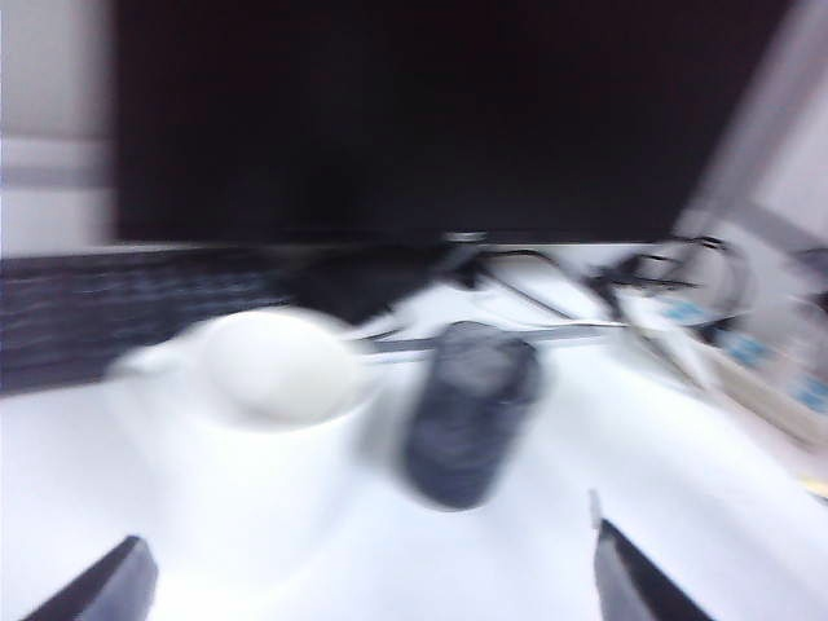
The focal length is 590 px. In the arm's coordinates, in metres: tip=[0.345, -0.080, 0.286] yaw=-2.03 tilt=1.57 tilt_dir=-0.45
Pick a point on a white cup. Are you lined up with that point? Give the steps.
White cup: at (259, 414)
Where the gripper would land if lowered vertically: below the picture
Error right in the picture ~ -0.053 m
Error up in the picture ~ 0.186 m
Picture right, in the arm's axes = (cos(yaw), sin(yaw)) = (cos(-2.03), sin(-2.03)) = (-0.443, -0.896)
Picture up, in the arm's axes = (-sin(yaw), cos(yaw)) = (0.896, -0.443)
Move = error right * picture right + error up * picture up = -0.053 * (-0.443, -0.896) + 0.186 * (0.896, -0.443) = (0.190, -0.035) m
New position = tip + move = (0.345, -0.080) + (0.190, -0.035) = (0.535, -0.115) m
Distance to move = sqrt(0.190**2 + (-0.035)**2) = 0.193 m
Lined up (within 0.02 m)? 0.193 >= 0.02, so no
